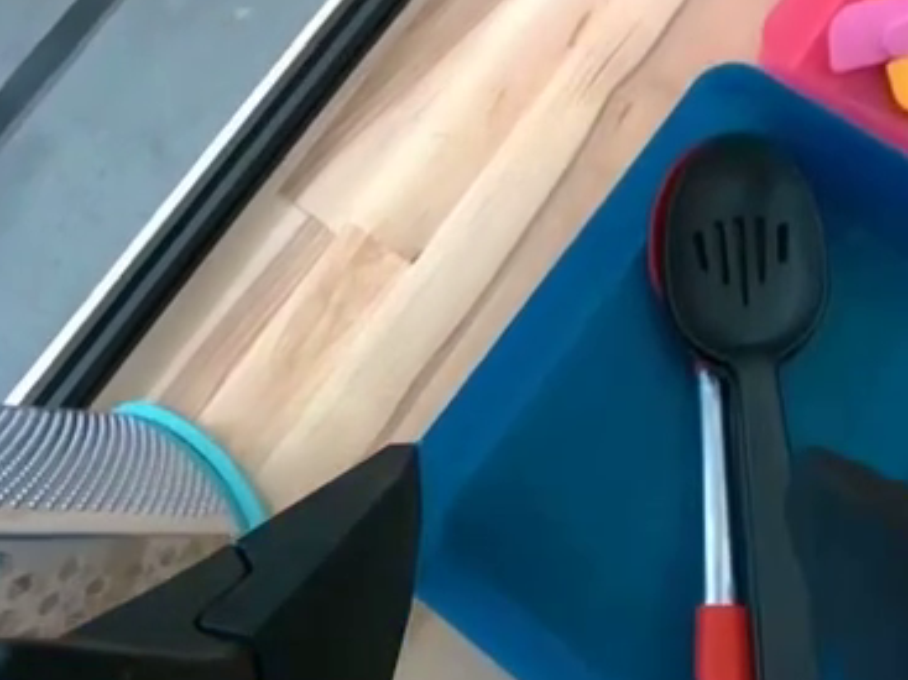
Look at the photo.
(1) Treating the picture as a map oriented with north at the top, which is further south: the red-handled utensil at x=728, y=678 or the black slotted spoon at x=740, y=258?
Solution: the red-handled utensil
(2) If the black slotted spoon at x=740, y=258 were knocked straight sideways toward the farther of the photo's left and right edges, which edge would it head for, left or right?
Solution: left
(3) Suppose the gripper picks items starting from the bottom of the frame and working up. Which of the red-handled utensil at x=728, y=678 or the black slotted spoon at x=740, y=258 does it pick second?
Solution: the black slotted spoon
